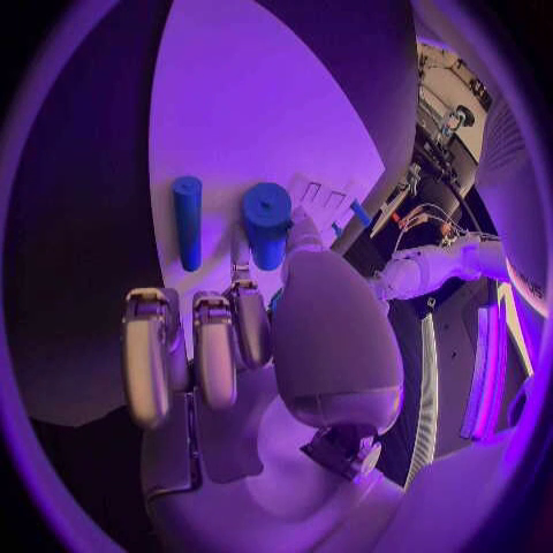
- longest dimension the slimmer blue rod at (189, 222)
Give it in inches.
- 1.9 in, roughly.
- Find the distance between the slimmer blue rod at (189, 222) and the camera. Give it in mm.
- It's about 70 mm away.
